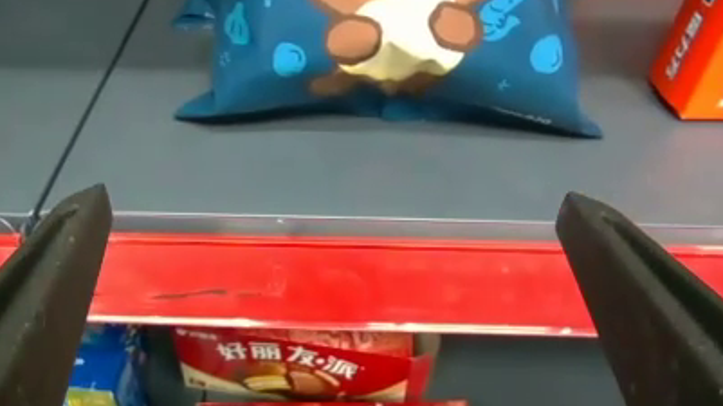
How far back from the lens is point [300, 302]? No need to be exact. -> approximately 25 centimetres
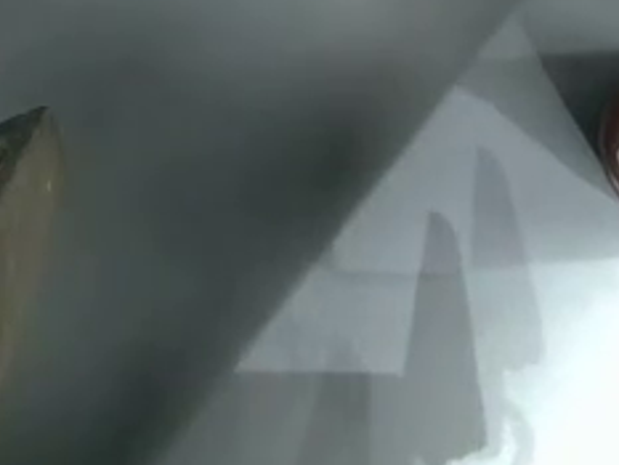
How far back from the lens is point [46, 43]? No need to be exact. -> approximately 29 centimetres
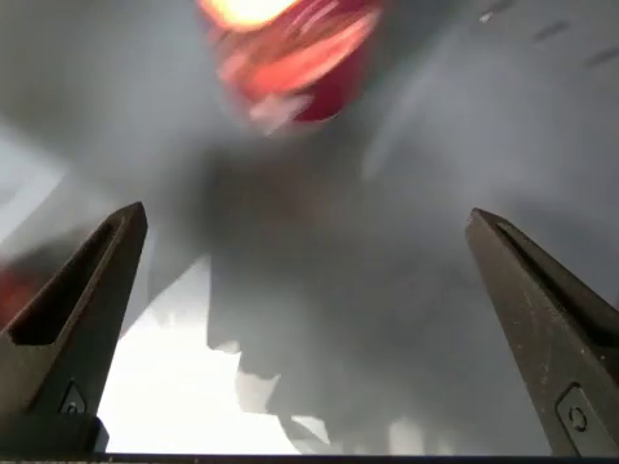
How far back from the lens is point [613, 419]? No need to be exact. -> approximately 7 centimetres
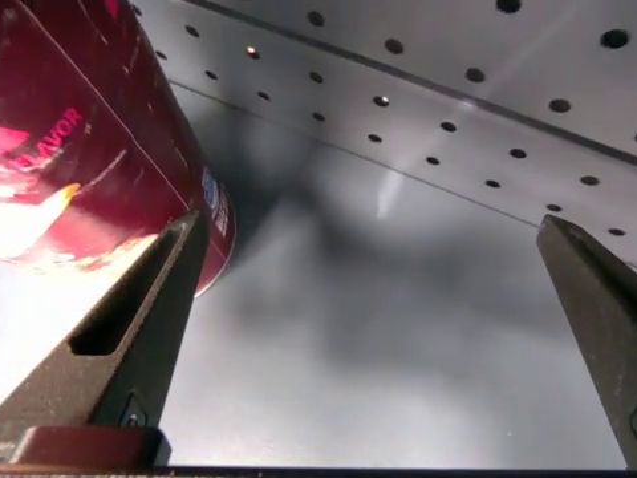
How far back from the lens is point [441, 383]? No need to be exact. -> approximately 18 centimetres
